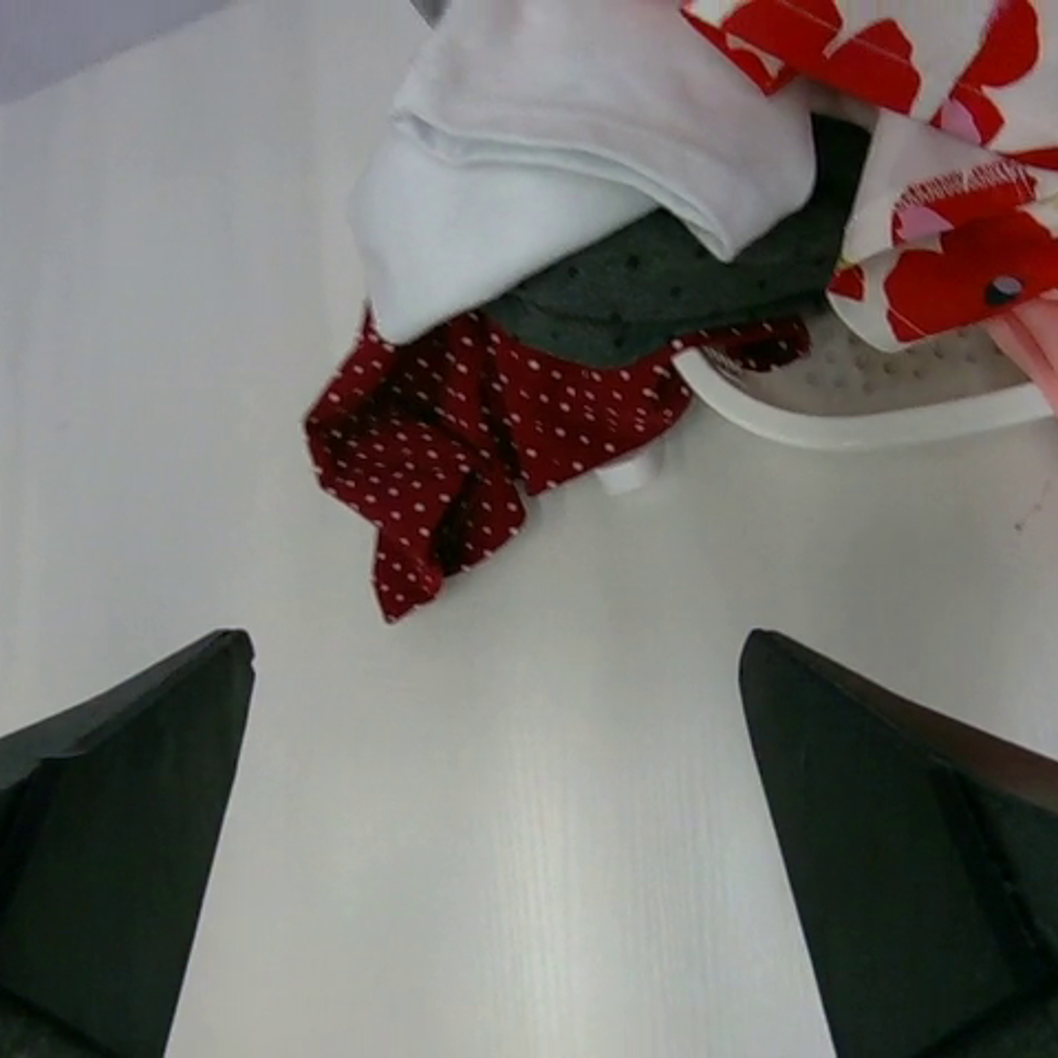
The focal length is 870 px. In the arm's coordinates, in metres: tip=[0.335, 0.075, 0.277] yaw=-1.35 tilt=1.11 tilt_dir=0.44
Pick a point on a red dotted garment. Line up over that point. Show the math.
Red dotted garment: pixel (430, 430)
Spot straight below the gripper: (734, 685)
Gap right in the image ≈ -0.125 m
Gap up in the image ≈ 0.119 m
Image right, in the arm's axes = (cos(yaw), sin(yaw)) = (cos(-1.35), sin(-1.35)) = (0.219, -0.976)
Image up, in the arm's axes = (-sin(yaw), cos(yaw)) = (0.976, 0.219)
Move = gap right · image right + gap up · image up = -0.125 · (0.219, -0.976) + 0.119 · (0.976, 0.219) = (0.089, 0.148) m
New position = tip + move = (0.335, 0.075) + (0.089, 0.148) = (0.424, 0.223) m
Distance to move = √(0.089² + 0.148²) = 0.173 m
Already lined up (within 0.02 m)? 0.173 ≥ 0.02, so no
